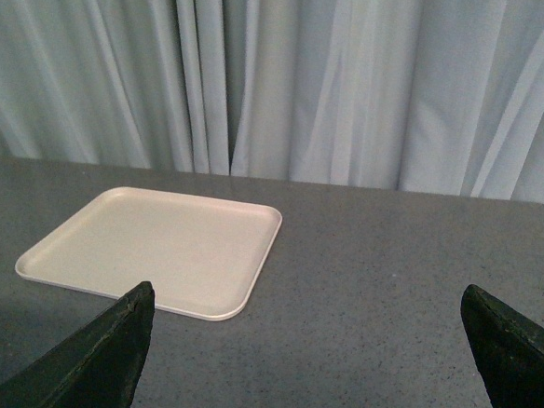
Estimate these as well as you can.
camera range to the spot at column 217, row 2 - 52.5 centimetres
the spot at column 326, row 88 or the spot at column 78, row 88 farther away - The spot at column 78, row 88
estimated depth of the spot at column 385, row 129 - 60.6 centimetres
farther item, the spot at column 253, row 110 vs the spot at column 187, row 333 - The spot at column 253, row 110
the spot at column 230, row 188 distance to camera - 66.7 centimetres
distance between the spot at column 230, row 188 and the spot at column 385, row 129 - 28.2 centimetres
